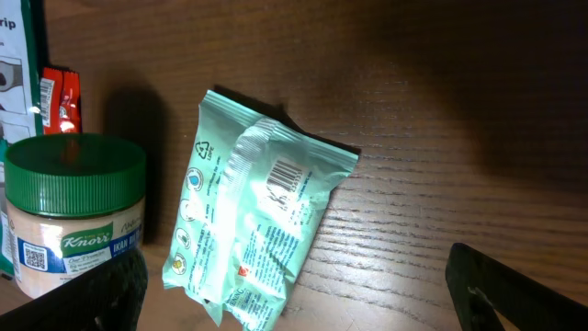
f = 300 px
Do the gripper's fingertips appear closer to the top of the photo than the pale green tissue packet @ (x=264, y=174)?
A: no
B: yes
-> A
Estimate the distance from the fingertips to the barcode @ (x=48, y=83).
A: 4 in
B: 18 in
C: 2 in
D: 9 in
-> D
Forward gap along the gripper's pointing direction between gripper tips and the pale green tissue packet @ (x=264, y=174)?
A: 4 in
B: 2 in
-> B
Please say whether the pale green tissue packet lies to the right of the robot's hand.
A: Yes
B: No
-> B
